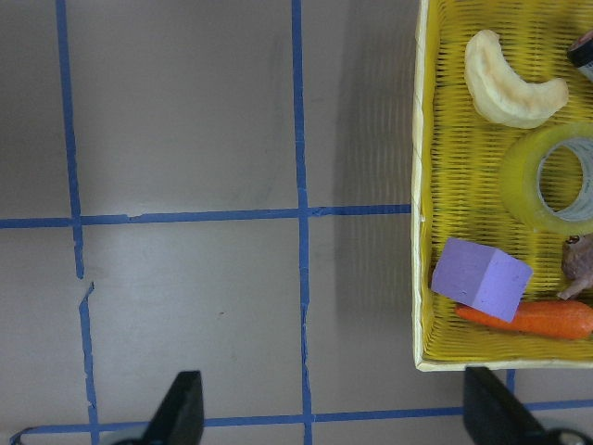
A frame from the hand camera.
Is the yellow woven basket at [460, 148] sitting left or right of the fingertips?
Right
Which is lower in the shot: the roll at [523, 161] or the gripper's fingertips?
The gripper's fingertips
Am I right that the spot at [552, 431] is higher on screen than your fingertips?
No
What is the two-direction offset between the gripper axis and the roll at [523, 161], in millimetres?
206 mm to the right and 91 mm up
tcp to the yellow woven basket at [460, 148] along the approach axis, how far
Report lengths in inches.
About 12 in
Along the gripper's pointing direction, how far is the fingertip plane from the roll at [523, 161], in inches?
About 11 in
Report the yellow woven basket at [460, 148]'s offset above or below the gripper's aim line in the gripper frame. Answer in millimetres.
106 mm up
